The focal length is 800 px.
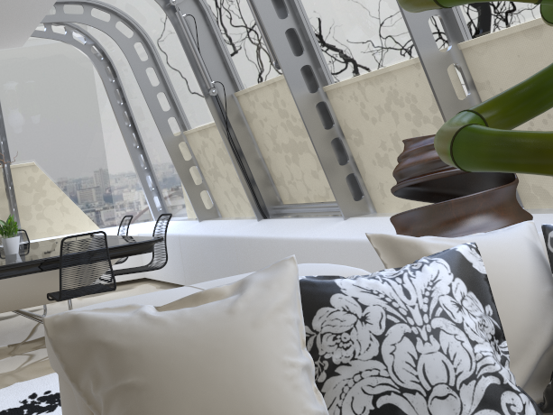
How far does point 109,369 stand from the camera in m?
1.68

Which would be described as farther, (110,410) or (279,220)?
(279,220)

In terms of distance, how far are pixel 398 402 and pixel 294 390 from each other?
244mm

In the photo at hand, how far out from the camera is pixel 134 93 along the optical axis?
9.73m

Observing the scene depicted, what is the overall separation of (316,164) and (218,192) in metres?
2.28

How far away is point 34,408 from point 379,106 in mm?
2947

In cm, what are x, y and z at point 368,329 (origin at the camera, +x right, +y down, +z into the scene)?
(21, 27, 183)

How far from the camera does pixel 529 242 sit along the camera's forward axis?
90.7 inches

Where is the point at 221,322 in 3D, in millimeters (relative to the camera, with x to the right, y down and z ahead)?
(-118, 246, 1715)

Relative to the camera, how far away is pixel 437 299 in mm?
1891

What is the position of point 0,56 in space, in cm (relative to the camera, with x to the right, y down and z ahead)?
(-335, -184, 950)

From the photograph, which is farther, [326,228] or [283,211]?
[283,211]

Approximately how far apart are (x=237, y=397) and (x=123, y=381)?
0.24 metres

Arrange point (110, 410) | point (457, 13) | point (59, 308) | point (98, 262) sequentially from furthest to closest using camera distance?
1. point (59, 308)
2. point (98, 262)
3. point (457, 13)
4. point (110, 410)

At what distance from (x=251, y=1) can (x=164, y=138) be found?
121 inches

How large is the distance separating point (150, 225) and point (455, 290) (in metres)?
8.62

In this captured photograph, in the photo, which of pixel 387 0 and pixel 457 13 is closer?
pixel 457 13

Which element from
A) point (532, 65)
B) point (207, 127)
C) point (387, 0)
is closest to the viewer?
point (532, 65)

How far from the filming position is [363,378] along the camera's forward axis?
178 cm

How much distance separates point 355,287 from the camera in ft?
6.29

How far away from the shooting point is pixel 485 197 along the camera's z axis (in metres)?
3.57

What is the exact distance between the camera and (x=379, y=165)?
5836mm

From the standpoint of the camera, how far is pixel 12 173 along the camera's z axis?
10003mm
